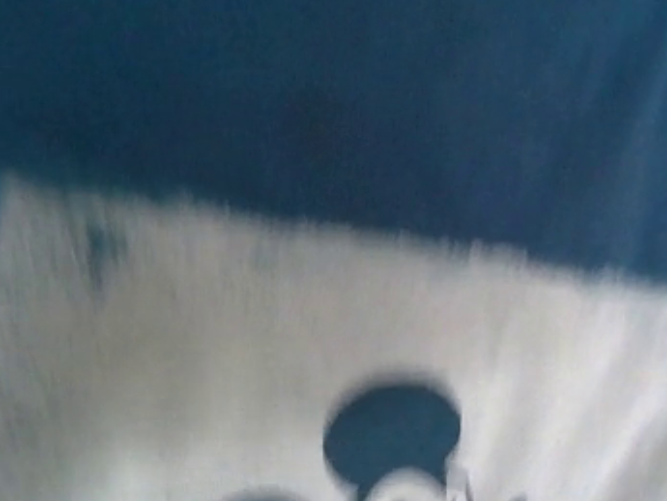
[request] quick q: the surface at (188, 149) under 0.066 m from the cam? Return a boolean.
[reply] False
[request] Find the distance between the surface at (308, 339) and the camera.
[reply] 0.169 m.
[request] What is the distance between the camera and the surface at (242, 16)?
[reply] 0.159 m.
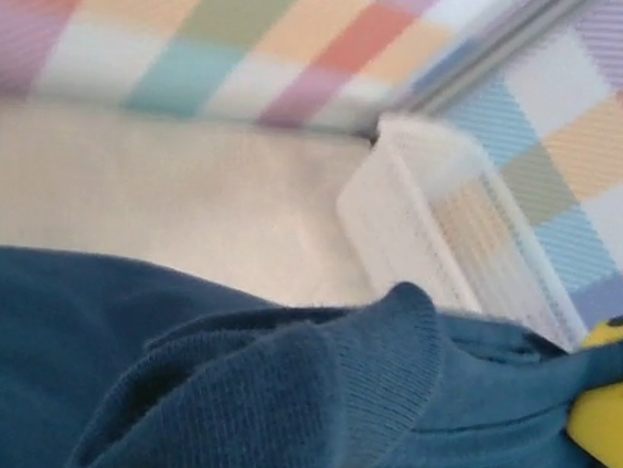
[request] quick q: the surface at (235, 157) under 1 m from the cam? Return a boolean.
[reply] True
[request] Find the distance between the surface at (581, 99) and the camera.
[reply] 0.724 m.
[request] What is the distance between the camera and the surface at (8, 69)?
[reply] 0.400 m.
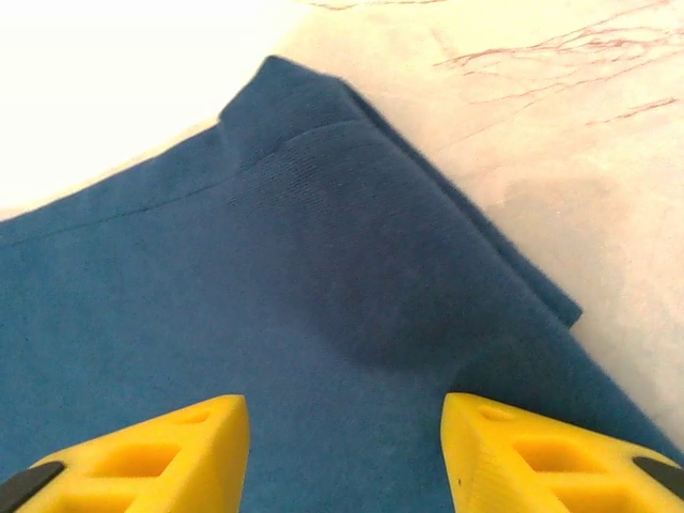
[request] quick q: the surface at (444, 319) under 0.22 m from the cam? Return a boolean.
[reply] True
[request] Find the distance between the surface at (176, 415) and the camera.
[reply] 0.080 m.
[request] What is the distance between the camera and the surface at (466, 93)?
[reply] 0.096 m.
